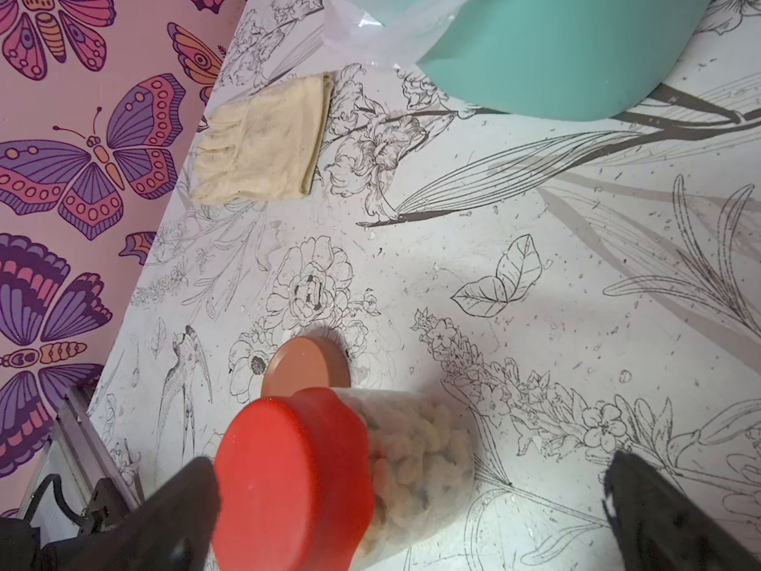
Does the red-lidded jar appear on the right-hand side relative to the gripper?
No
Depth of the lined mint-green bin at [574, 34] from the viewer?
18.7 cm
right of the claw: the lined mint-green bin?
Yes
How far across, left or right, is the brown lid at [308, 364] from the jaws?
8.3 cm left
What forward distance along the approach axis separates the fingertips from the red-lidded jar?
3.9 cm
Do the fingers need to come up or go down in the wrist cam's view to aim at the lined mint-green bin?
Up
Tell me whether the jaws would still fall short of the brown lid at [308, 364] once pushed 10 cm along their axis.
Yes
